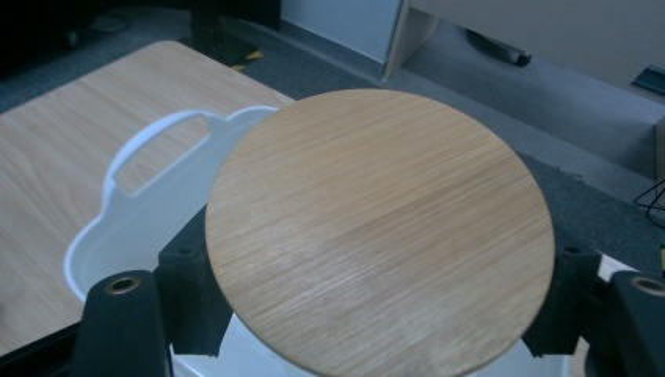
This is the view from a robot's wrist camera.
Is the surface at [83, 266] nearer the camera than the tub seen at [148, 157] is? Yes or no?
yes

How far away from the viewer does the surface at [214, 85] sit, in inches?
It's about 16.5 inches away.

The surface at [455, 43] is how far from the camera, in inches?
Approximately 70.6 inches.

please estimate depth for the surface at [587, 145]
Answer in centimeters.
I'd estimate 141.2 centimeters.

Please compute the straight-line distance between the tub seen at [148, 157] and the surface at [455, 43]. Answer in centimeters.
183.5 centimeters or so.

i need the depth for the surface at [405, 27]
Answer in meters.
1.379 meters from the camera.

